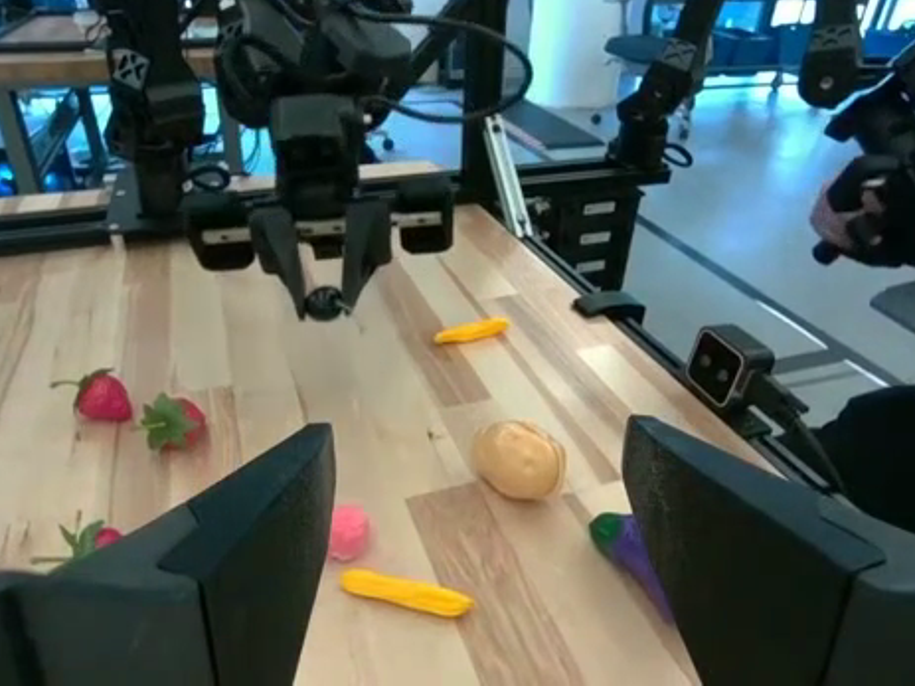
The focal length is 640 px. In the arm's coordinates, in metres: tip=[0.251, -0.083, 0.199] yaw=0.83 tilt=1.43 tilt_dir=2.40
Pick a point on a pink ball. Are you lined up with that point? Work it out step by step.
Pink ball: at (352, 528)
Spot straight below the gripper: below the picture
Error right in the picture ≈ -0.042 m
Error up in the picture ≈ 0.161 m
Picture right, in the arm's axes = (cos(yaw), sin(yaw)) = (cos(0.83), sin(0.83)) = (0.675, 0.738)
Picture up, in the arm's axes = (-sin(yaw), cos(yaw)) = (-0.738, 0.675)
Move = error right * picture right + error up * picture up = -0.042 * (0.675, 0.738) + 0.161 * (-0.738, 0.675) = (-0.147, 0.078) m
New position = tip + move = (0.251, -0.083) + (-0.147, 0.078) = (0.104, -0.005) m
Length of the move = sqrt((-0.147)^2 + 0.078^2) = 0.166 m
Lined up (within 0.02 m)? 0.166 >= 0.02, so no
